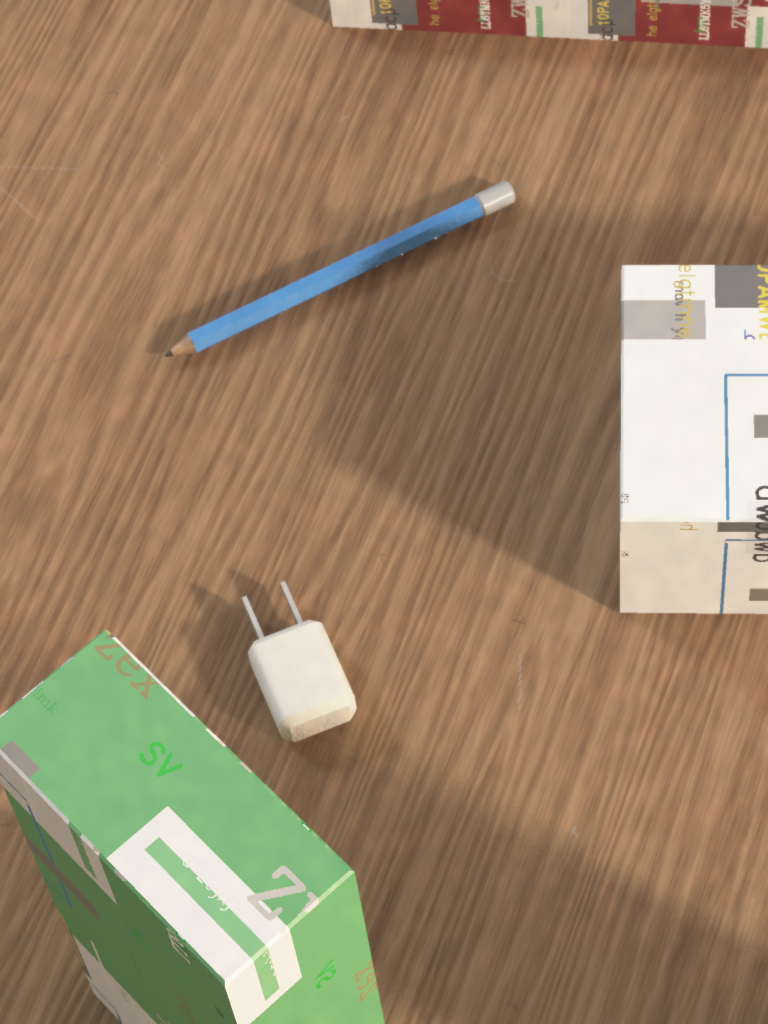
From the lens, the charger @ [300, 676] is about 85.4 cm away.
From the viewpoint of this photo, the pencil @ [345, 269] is 93.8 cm away.
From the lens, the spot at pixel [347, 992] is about 69.8 cm away.
